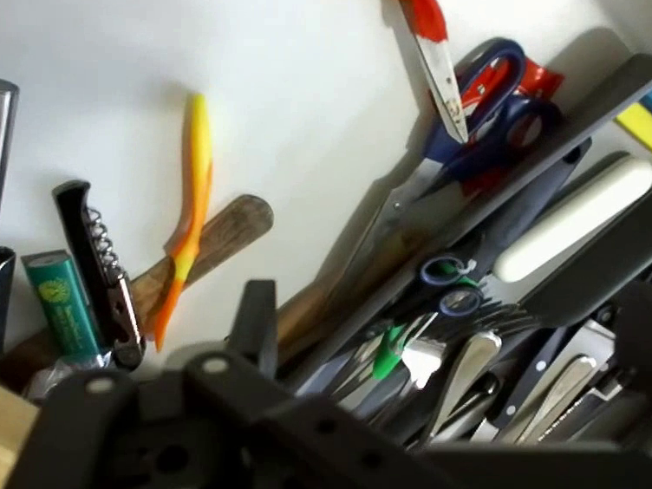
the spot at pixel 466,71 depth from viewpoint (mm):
358
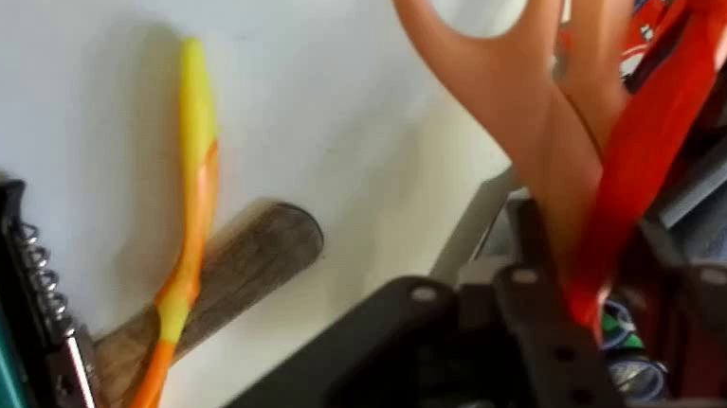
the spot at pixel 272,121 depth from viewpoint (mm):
256
